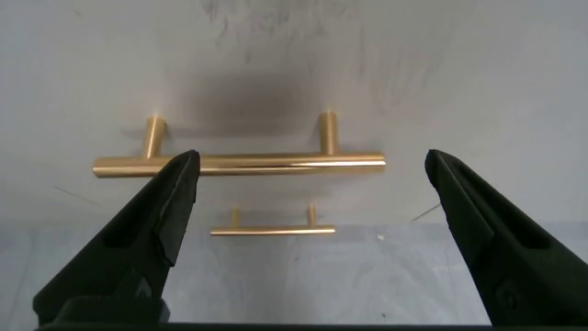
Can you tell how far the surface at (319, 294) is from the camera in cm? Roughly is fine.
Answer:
49
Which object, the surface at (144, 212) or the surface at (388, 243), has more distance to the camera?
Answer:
surface at (388, 243)
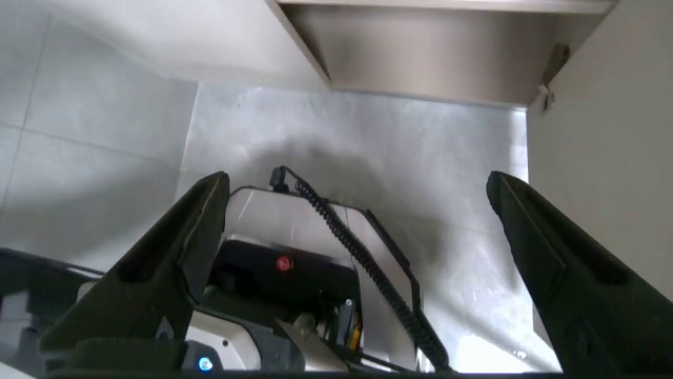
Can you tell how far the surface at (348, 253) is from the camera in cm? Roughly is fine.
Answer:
55
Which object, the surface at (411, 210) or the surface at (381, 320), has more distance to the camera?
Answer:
surface at (411, 210)
